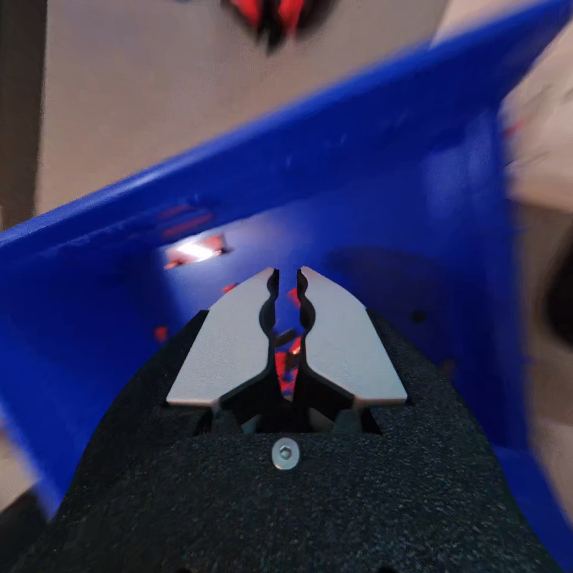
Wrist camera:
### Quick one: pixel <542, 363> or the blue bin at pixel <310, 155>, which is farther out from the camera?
The farther one is pixel <542, 363>.

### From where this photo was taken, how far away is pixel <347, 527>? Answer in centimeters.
About 4.0 centimeters.

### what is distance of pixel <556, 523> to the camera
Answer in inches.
It's about 4.6 inches away.

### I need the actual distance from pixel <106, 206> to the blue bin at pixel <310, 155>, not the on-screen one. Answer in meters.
Estimated: 0.090 meters.

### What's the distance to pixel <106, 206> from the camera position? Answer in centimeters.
I'd estimate 10.1 centimeters.

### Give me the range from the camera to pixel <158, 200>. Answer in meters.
Depth: 0.110 meters.

